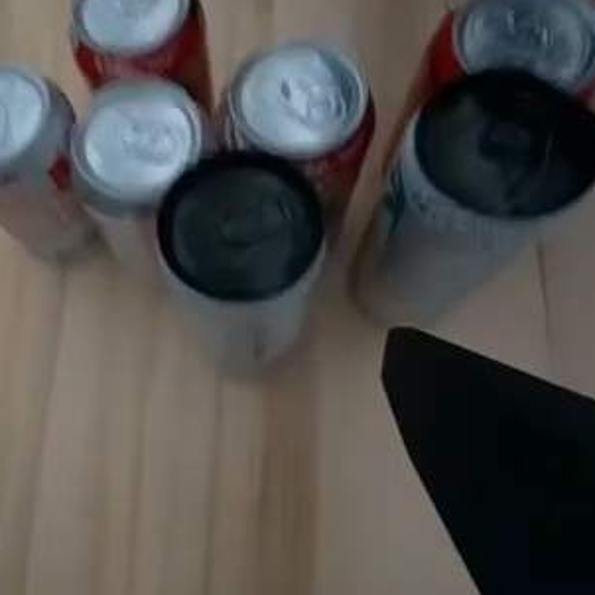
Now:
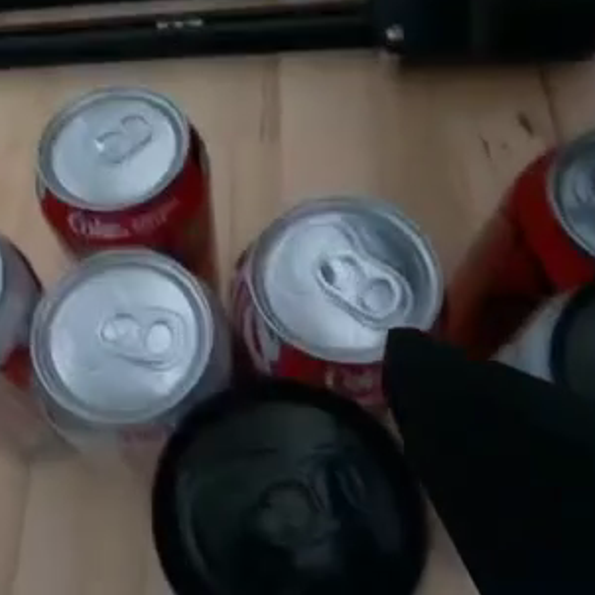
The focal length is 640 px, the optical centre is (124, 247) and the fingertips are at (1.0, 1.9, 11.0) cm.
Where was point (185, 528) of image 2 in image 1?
[176, 237]
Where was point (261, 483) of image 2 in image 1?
[224, 210]
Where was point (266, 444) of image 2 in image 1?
[230, 191]
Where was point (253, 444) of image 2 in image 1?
[221, 191]
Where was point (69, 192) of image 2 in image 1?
[96, 41]
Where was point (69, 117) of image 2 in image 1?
out of view
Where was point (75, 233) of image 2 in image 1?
[101, 72]
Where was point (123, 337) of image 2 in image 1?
[138, 141]
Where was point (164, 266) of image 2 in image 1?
[168, 94]
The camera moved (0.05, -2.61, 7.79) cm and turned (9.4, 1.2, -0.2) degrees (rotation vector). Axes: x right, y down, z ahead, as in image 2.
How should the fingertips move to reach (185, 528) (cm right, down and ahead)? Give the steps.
In image 1: (176, 237)
Lens distortion: small
Corrected for the turn = (176, 237) rotated by (-9.4, -1.2, 0.2) degrees = (163, 343)
Disparity in y = 343 - 528 = -185 px
Pixels from centre = 343 - 247 = 96 px
Depth = (focal length * move down - pixels from centre * move ahead) / disparity = (640 * (-2.61) - 96 * 7.79) / (-185) = (-1670.4 - 747.84) / (-185) = -2418.24 / (-185) = 13.1 cm
Right of the camera = (x - centre x) * depth / focal length = (185 - 124) * 13.1 / 640 = 1.2 cm
Down from the camera = (y - centre y) * depth / focal length = (528 - 247) * 13.1 / 640 = 5.8 cm
Offset = (right, down, depth) - fingertips = (1.2, 5.8, 13.1) - (1.0, 1.9, 11.0) = (0.2, 3.9, 2.1) cm
Between the fingers? no
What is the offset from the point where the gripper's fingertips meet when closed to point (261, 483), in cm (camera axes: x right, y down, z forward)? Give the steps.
In image 1: (224, 210)
Lens distortion: small
Corrected for the turn = (224, 210) rotated by (-9.4, -1.2, 0.2) degrees = (211, 316)
Disparity in y = 316 - 483 = -167 px
Pixels from centre = 316 - 247 = 69 px
Depth = (focal length * move down - pixels from centre * move ahead) / disparity = (640 * (-2.61) - 69 * 7.79) / (-167) = (-1670.4 - 537.51) / (-167) = -2207.91 / (-167) = 13.2 cm
Right of the camera = (x - centre x) * depth / focal length = (261 - 124) * 13.2 / 640 = 2.8 cm
Down from the camera = (y - centre y) * depth / focal length = (483 - 247) * 13.2 / 640 = 4.9 cm
Offset = (right, down, depth) - fingertips = (2.8, 4.9, 13.2) - (1.0, 1.9, 11.0) = (1.8, 3.0, 2.2) cm
Between the fingers? no
